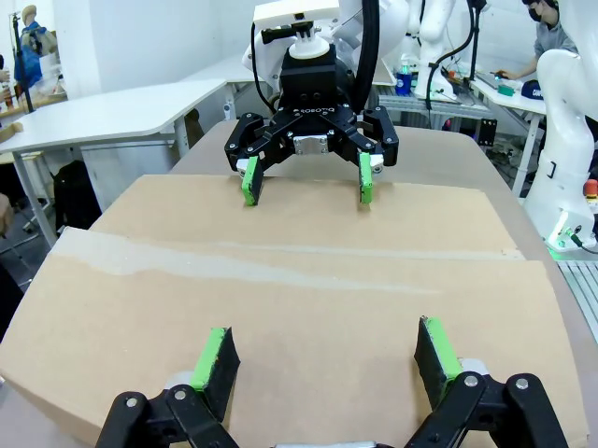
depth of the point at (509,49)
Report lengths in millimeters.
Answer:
Approx. 2411 mm.
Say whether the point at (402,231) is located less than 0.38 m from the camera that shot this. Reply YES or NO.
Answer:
YES.
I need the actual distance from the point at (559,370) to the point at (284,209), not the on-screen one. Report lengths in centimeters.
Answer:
Approx. 22.3 cm.
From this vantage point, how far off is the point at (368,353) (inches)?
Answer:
Approx. 6.9 in.
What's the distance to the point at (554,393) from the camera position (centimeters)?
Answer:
Approx. 13.9 cm.
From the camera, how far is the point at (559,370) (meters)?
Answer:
Approx. 0.150 m.
